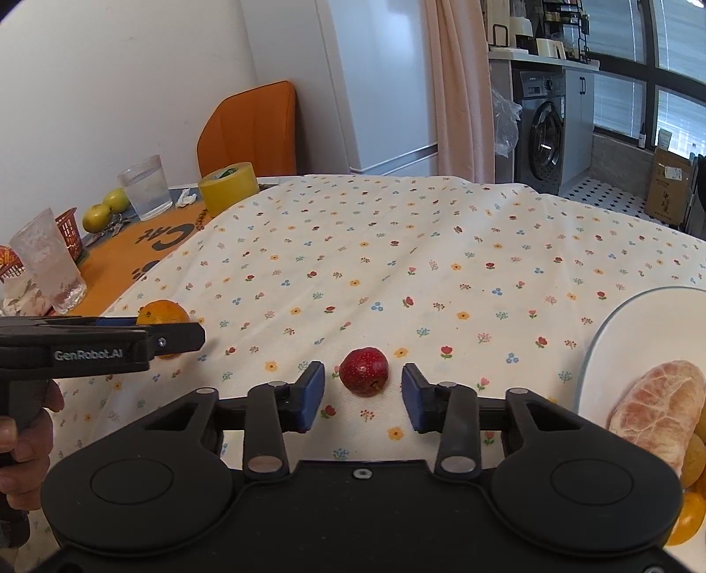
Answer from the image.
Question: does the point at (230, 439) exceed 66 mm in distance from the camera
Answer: yes

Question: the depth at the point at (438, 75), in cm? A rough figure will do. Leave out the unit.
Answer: 85

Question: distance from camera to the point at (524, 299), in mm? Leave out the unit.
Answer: 201

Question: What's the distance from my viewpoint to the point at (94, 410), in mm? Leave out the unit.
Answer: 173

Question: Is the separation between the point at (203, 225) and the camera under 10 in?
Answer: no

